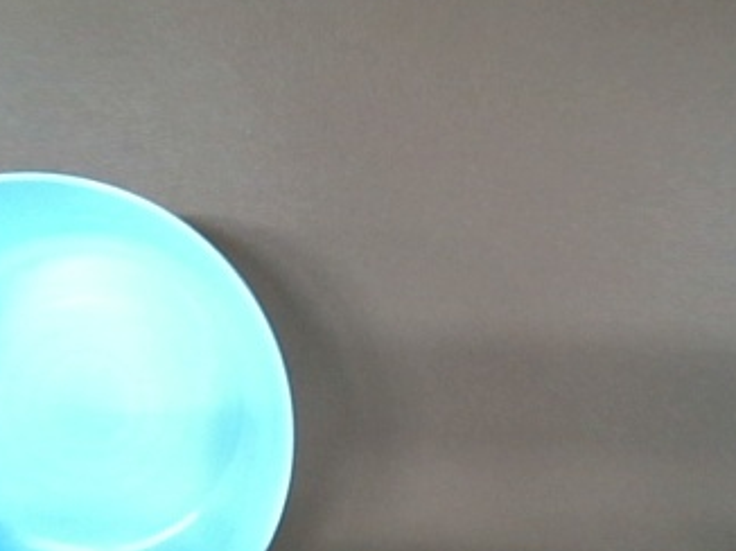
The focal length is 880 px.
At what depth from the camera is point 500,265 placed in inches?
9.63

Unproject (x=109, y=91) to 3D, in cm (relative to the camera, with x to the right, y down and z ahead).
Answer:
(-7.1, -5.0, 24.0)

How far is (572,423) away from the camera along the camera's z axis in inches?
9.69

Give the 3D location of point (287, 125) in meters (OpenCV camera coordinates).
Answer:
(-0.022, -0.041, 0.242)

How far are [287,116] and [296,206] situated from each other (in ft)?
0.08

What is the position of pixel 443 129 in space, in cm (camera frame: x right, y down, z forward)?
(2.1, -4.0, 24.3)

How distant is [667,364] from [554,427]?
1.45 inches

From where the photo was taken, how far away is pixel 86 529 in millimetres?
237

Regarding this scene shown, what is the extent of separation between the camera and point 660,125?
245mm

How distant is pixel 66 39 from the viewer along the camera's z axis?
0.24 metres

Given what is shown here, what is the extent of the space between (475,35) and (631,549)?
0.15 meters

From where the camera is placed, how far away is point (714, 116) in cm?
24.6

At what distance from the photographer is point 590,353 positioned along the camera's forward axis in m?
0.25

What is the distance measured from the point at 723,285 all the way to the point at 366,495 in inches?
4.61

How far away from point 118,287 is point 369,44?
95mm

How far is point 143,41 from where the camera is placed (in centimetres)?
24.0

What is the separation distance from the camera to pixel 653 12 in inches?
9.64

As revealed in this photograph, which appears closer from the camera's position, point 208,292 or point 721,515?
point 208,292

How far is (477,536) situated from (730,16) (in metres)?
0.16
